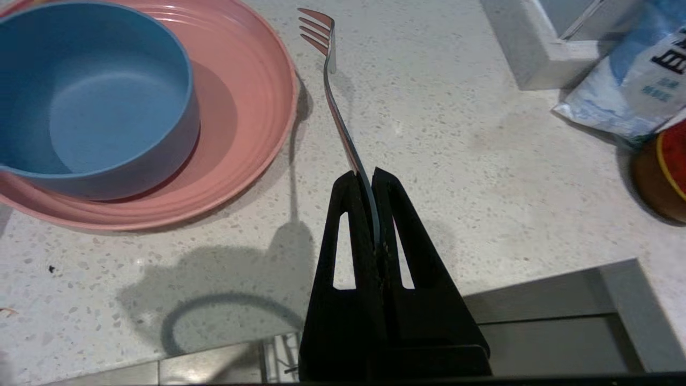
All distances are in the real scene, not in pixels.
pixel [186, 207] distance from pixel [472, 222] = 9 inches
estimated depth of pixel [494, 243] = 11 inches
pixel [106, 235] depth (from camera) = 9 inches
estimated depth of pixel [472, 222] = 11 inches
pixel [186, 207] range from camera = 9 inches
